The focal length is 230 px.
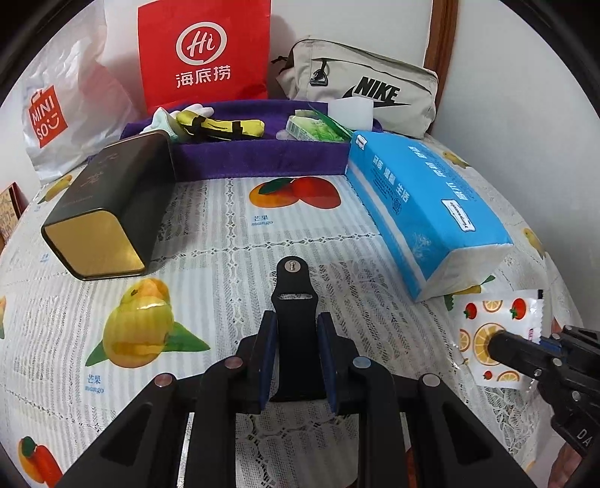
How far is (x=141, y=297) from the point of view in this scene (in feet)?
0.42

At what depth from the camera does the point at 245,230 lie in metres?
0.17

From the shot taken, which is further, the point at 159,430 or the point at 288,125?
the point at 288,125

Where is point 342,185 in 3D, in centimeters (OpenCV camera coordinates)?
(4.8, -7.8, 22.5)

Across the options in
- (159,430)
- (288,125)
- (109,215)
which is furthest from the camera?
(288,125)

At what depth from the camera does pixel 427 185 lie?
134 millimetres

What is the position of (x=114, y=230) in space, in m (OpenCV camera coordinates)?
(-0.107, -0.018, 0.103)

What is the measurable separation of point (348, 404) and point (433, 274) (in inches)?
3.64

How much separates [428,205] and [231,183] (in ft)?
0.57

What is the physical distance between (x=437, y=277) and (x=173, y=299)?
16.4 centimetres

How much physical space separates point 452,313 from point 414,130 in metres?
0.42

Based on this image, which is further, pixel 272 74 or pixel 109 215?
pixel 272 74

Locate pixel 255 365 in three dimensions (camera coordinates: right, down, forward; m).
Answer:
(-0.015, 0.038, 0.078)

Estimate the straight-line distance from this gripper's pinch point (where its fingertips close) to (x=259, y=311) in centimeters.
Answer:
2.2

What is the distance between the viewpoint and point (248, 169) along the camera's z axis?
0.21m

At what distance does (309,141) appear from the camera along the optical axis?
0.20m

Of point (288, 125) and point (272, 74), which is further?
point (272, 74)

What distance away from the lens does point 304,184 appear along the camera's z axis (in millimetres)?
217

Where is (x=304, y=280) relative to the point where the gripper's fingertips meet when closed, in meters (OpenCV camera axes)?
(0.005, -0.023, 0.013)

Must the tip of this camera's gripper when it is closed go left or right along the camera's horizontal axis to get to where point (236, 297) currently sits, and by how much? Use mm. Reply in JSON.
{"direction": "left", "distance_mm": 36}

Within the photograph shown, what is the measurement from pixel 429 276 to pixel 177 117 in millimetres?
280

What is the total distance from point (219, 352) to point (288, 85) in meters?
0.46

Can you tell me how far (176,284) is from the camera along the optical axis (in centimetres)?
13.7

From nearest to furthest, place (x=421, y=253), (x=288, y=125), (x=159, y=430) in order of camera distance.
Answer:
1. (x=159, y=430)
2. (x=421, y=253)
3. (x=288, y=125)

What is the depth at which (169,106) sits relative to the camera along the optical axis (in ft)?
0.97

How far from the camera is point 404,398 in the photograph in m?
0.06

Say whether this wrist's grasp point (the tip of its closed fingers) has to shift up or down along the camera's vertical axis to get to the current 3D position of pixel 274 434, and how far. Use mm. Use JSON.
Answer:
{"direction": "down", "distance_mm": 49}
